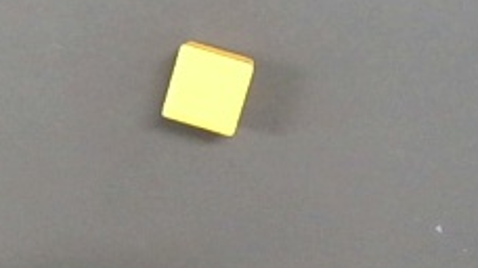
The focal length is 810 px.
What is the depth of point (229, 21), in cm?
57.4
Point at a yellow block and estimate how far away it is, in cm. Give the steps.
Location: (212, 78)
Endpoints: (197, 127), (219, 49)
Apparent size = √((219 - 197)² + (127 - 49)²) = 81 px
True size ≈ 5.3 cm
Depth = focal length × true size / apparent size = 810 × 5.3 / 81 = 53.0 cm
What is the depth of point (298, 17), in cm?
56.9
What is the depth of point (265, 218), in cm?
60.2
